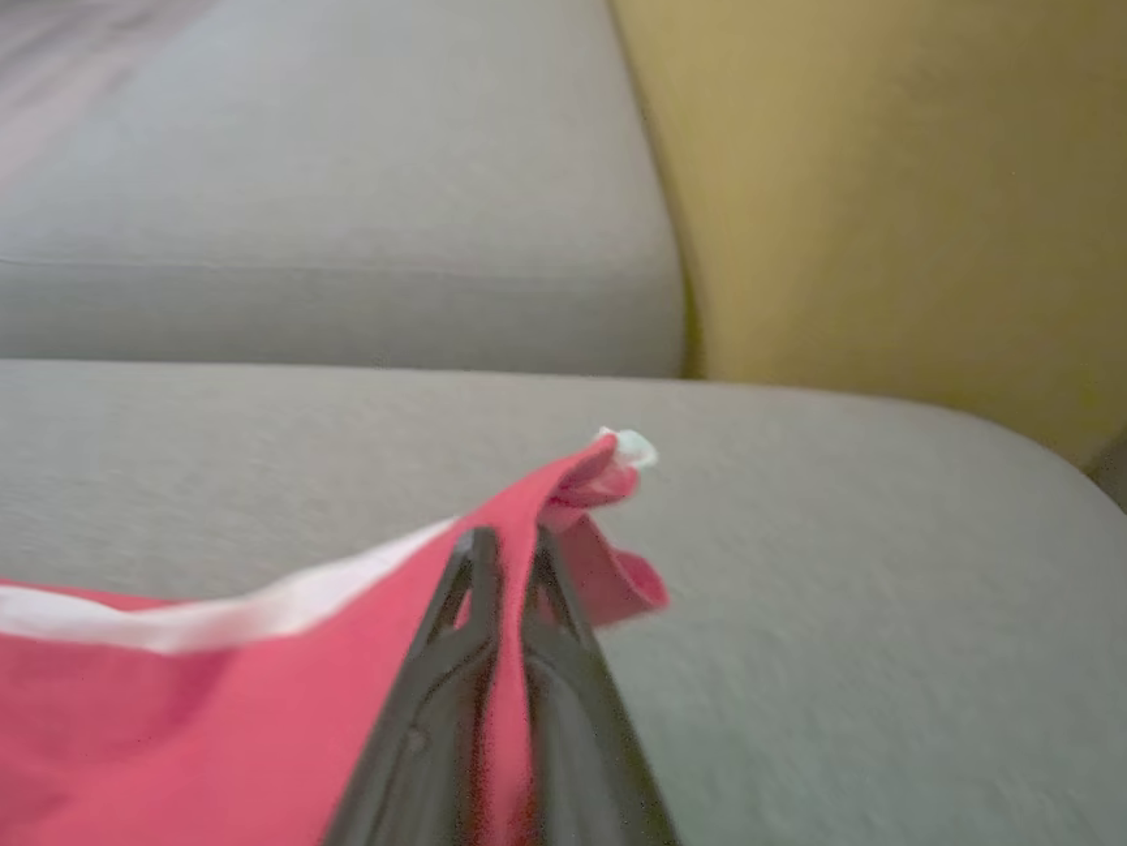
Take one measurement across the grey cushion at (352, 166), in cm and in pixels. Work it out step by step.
Physical size ≈ 49.7 cm
Opposite edges: (41, 158), (655, 175)
Size in the image = √((655 − 41)² + (175 − 158)²) = 614 px
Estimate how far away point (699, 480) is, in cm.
26.8
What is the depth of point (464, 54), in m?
0.622
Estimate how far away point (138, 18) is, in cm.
187.0
